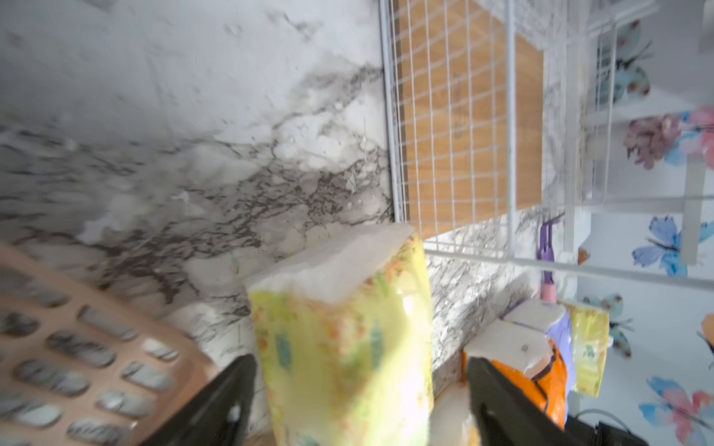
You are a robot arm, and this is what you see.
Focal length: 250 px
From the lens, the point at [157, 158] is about 10.0 cm away.
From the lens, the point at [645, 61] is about 50.2 cm away.
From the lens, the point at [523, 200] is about 32.7 cm away.
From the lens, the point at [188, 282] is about 10.9 cm away.
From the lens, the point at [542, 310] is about 34.0 cm away.
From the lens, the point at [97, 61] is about 8.8 cm away.
